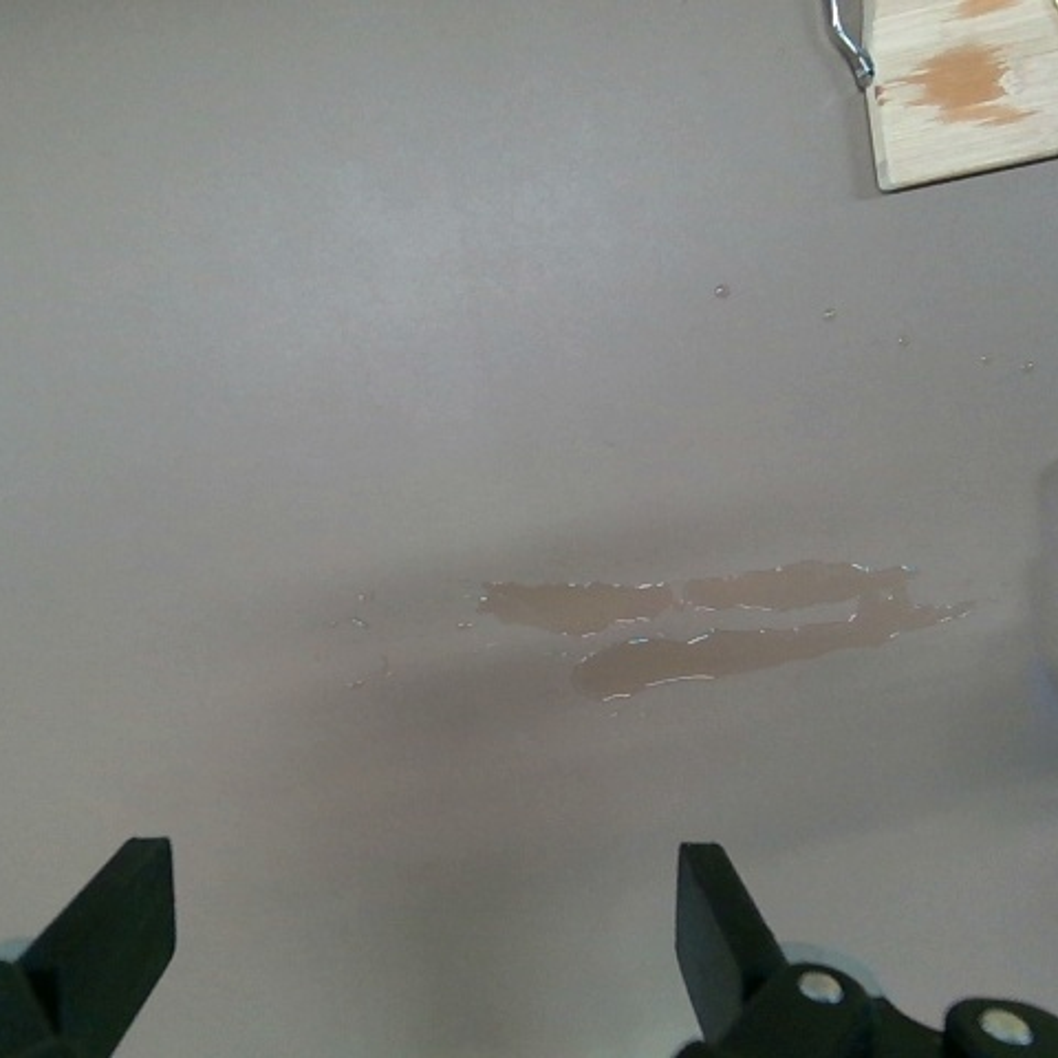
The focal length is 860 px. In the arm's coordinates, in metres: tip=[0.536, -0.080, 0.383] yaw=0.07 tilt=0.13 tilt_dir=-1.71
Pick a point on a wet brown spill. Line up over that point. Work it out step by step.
Wet brown spill: at (728, 651)
Where the gripper would land: (482, 506)
Gap right in the picture: about 0.161 m
Gap up in the picture: about -0.098 m
Picture right, in the arm's axes = (cos(yaw), sin(yaw)) = (cos(0.07), sin(0.07)) = (0.998, 0.070)
Picture up, in the arm's axes = (-sin(yaw), cos(yaw)) = (-0.070, 0.998)
Move = gap right * picture right + gap up * picture up = 0.161 * (0.998, 0.070) + (-0.098) * (-0.070, 0.998) = (0.168, -0.087) m
Goal = tip + move = (0.536, -0.080) + (0.168, -0.087) = (0.704, -0.167) m
Length of the move = sqrt(0.168^2 + (-0.087)^2) = 0.189 m
Lined up already (within 0.02 m)? 0.189 >= 0.02, so no
